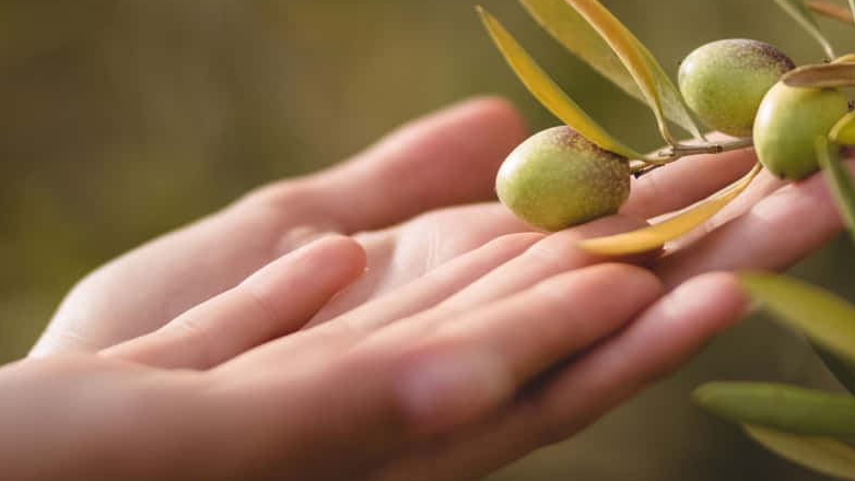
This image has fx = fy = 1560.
Determine the physical width of the green olive seen at [561, 179]. Answer in centimetres. Tell me briefly.
=> The breadth of the green olive seen at [561, 179] is about 1.9cm.
What's the distance from my viewpoint to the green olive seen at [561, 179]? Answer in centimetres. Tell me briefly.
=> The green olive seen at [561, 179] appears at a camera distance of 29.9cm.
